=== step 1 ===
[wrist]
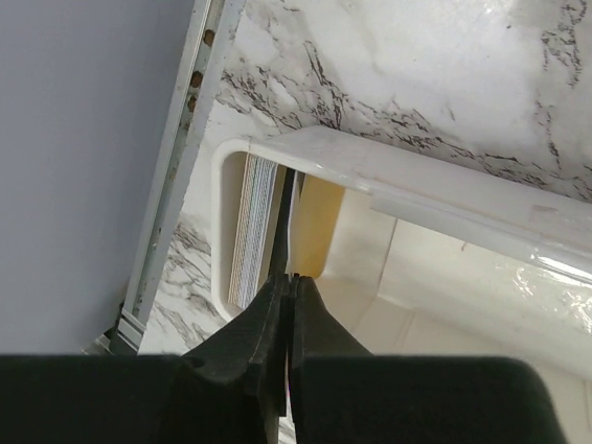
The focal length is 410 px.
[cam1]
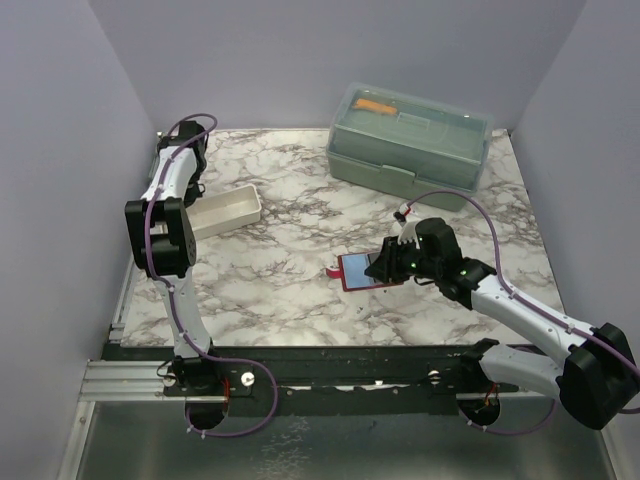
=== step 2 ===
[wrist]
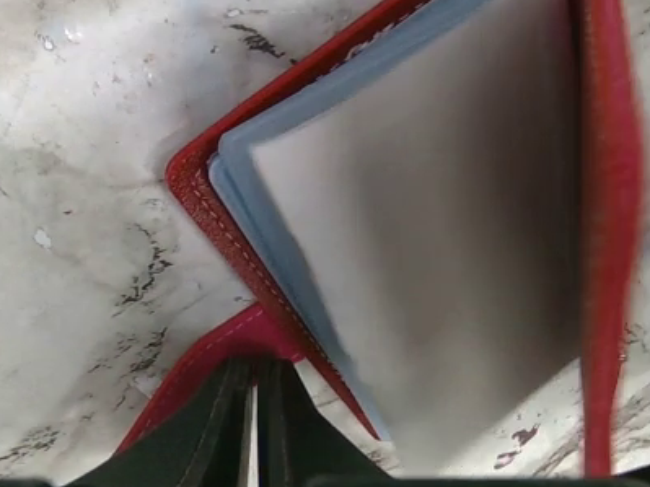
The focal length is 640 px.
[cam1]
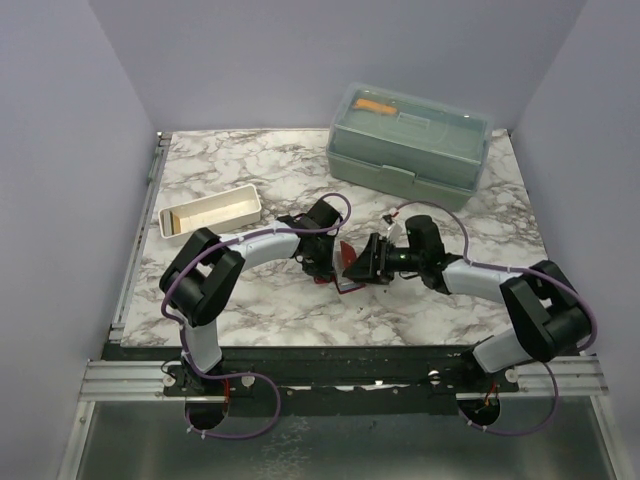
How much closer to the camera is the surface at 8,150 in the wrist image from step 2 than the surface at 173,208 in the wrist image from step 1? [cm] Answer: 20.6 centimeters
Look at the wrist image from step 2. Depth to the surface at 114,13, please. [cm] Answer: about 10.2 centimeters
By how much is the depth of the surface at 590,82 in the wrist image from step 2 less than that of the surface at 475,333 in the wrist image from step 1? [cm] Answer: 7.1 centimeters
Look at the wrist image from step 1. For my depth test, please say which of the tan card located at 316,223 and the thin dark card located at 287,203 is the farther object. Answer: the tan card
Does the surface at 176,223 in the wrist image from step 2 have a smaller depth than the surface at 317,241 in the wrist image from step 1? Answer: yes
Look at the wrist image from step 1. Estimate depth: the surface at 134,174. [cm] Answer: about 31.5 centimeters
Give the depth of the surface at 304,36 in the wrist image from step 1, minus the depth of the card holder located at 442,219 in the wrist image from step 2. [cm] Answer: 5.5 centimeters
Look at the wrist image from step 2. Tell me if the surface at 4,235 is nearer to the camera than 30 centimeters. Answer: yes
